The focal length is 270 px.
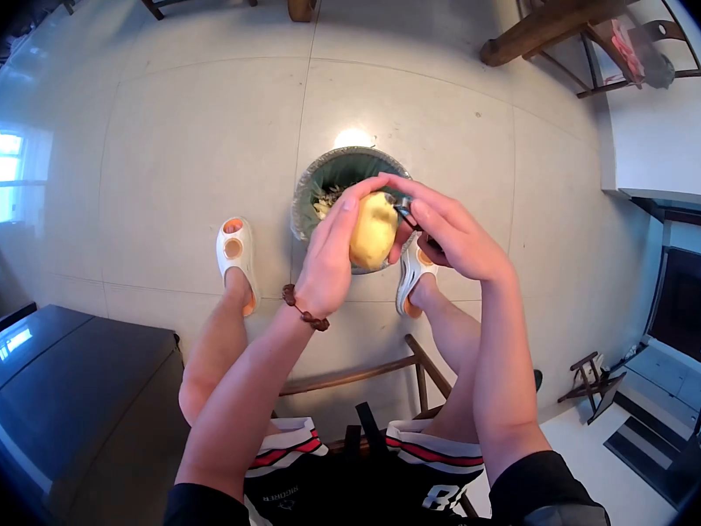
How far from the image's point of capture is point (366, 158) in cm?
54.4

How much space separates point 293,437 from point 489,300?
0.359 metres

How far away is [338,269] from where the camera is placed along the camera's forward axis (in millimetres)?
238

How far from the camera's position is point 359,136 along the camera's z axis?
30.04 inches

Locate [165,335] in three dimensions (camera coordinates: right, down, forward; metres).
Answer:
(-0.648, 0.255, 0.758)

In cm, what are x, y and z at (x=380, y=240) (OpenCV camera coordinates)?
(3.0, -2.3, 26.9)

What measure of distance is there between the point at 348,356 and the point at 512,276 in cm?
74.4

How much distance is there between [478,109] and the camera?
2.599 ft

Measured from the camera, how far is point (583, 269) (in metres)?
1.056

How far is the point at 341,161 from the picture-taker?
547 millimetres

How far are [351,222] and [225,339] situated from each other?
0.360 meters

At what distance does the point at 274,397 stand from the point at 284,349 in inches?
2.58

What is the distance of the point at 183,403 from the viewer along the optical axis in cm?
28.0

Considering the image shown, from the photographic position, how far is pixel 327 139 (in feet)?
2.467

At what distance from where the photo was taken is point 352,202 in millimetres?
242

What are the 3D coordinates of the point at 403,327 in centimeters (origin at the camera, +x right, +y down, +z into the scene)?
(18.8, 22.9, 92.1)
